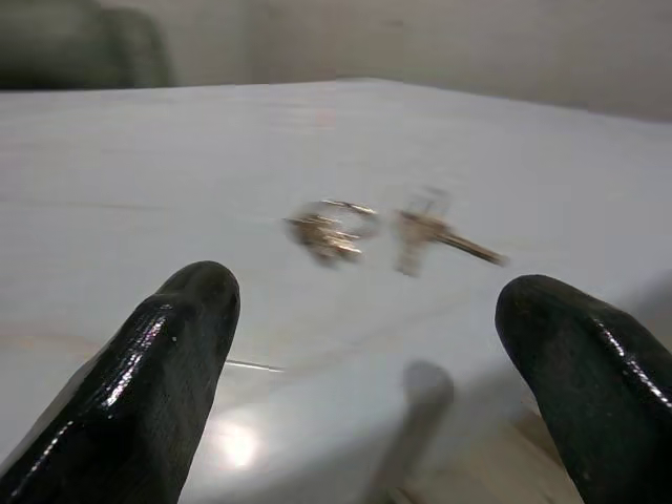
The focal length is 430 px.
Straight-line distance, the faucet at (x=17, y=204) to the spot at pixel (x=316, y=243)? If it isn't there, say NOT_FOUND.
NOT_FOUND
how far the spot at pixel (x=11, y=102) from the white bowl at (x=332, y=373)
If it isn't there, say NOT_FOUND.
NOT_FOUND
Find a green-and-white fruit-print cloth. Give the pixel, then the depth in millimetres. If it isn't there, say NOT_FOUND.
NOT_FOUND
